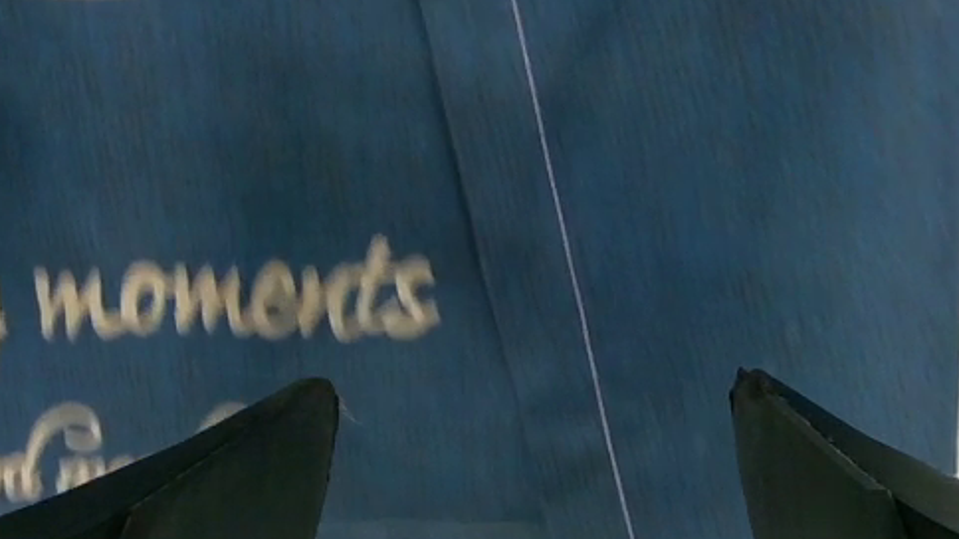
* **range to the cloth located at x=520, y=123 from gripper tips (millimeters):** 58
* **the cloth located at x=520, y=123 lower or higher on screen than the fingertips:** higher
